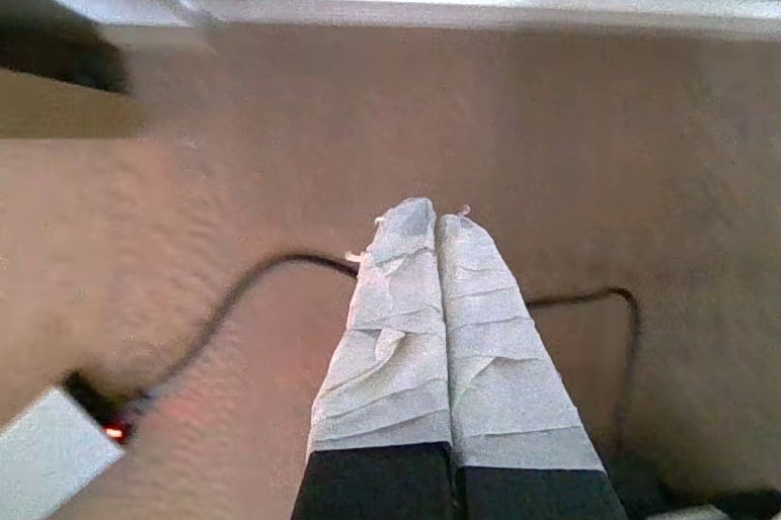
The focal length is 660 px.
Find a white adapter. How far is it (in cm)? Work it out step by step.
Pixel: (20, 474)
Opposite edges: (7, 425), (69, 499)
Size in pixels = √((69 - 7)² + (499 - 425)²) = 97 px
Actual size ≈ 10.5 cm
Depth = focal length × actual size / size in pixels = 660 × 10.5 / 97 = 71.4 cm
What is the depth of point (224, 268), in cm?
75.0
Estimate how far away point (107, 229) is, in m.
0.730
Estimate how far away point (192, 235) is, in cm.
73.9
